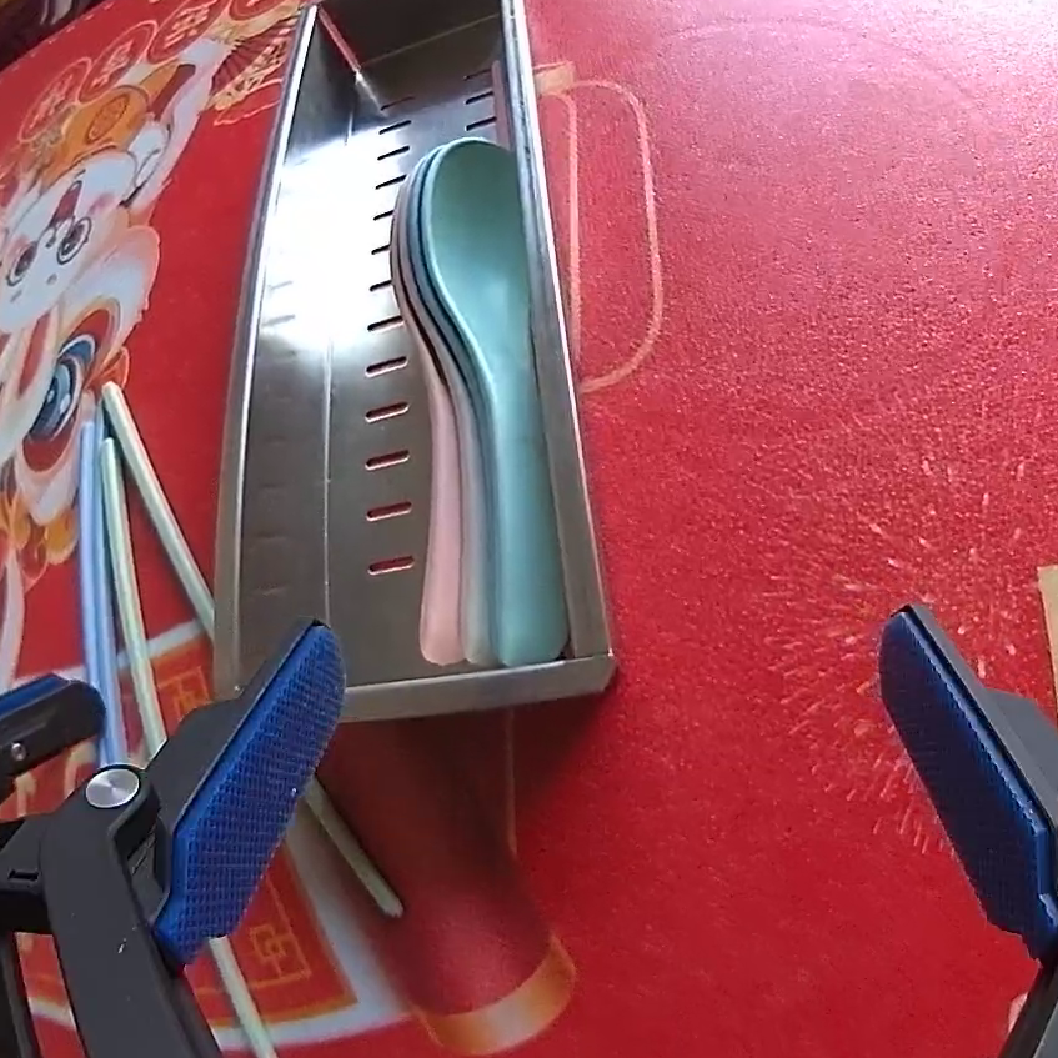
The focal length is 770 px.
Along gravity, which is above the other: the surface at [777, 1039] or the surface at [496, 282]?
the surface at [496, 282]
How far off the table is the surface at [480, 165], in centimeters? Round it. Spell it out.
three centimetres
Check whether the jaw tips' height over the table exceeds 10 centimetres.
no
